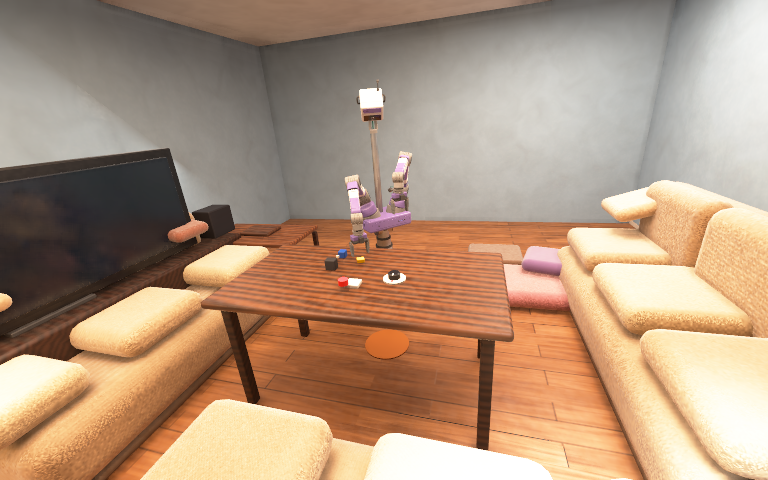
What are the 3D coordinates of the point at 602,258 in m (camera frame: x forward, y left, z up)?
(2.431, -1.648, -0.140)

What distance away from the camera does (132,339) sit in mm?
1876

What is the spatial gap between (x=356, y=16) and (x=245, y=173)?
260.2 centimetres

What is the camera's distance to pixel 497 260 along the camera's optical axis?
1953mm

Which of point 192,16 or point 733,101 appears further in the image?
point 192,16

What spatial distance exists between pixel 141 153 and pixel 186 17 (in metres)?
2.017

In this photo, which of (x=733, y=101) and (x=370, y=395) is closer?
(x=370, y=395)

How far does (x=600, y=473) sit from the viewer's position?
1520mm

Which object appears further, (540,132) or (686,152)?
(540,132)

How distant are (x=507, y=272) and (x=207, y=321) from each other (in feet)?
8.505

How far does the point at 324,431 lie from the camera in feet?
4.071

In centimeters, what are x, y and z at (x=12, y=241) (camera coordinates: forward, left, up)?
(181.7, 209.4, -0.8)

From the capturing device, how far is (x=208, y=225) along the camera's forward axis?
10.476 ft

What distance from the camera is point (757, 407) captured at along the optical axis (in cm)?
117.0

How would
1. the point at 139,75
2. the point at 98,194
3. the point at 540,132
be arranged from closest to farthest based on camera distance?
the point at 98,194 < the point at 139,75 < the point at 540,132

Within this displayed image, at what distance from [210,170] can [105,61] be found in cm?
145.3

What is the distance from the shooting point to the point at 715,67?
2955 mm

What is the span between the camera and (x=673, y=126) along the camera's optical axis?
3.566 m

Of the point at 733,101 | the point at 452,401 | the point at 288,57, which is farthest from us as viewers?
the point at 288,57

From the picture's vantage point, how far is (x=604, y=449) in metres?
1.623

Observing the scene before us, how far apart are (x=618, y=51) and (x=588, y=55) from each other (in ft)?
1.042

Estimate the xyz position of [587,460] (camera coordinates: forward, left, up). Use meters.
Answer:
(1.579, -0.997, -1.081)

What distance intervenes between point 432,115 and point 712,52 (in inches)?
114.21
